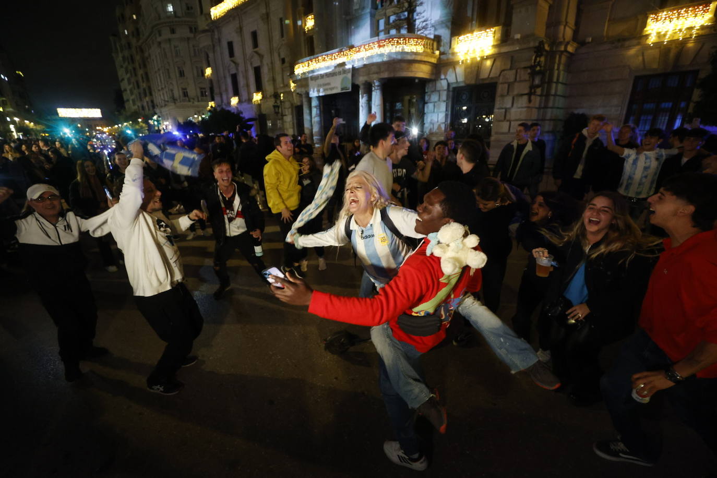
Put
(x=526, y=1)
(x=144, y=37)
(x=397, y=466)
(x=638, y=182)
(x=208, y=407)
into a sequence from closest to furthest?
(x=397, y=466) → (x=208, y=407) → (x=638, y=182) → (x=526, y=1) → (x=144, y=37)

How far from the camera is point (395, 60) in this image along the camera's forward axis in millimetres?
14664

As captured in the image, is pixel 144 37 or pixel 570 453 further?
pixel 144 37

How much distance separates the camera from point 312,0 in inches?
950

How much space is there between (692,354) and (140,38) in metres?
90.6

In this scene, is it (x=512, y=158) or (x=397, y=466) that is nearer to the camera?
(x=397, y=466)

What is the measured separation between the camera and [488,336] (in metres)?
2.02

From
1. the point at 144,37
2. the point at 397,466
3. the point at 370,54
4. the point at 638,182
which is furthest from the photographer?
the point at 144,37

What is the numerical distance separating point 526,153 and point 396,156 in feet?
10.6

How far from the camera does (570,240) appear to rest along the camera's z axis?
270 cm

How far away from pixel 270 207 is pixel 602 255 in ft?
14.9

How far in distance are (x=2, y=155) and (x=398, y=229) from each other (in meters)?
11.5

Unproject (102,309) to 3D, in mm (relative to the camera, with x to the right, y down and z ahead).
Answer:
(-3807, 1049, 4609)

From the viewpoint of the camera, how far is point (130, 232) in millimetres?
2639

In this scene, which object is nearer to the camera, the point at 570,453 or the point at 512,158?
the point at 570,453

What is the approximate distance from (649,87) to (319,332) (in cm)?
1458

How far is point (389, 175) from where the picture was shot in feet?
14.8

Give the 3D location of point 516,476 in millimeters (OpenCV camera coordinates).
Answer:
(1146, 1721, 2248)

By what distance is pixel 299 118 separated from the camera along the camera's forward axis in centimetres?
2811

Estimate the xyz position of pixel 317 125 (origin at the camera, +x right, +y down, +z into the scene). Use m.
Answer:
(-2.81, -7.79, 21.31)

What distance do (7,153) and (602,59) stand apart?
21280 millimetres

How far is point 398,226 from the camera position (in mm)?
2672

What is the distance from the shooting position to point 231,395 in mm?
3053
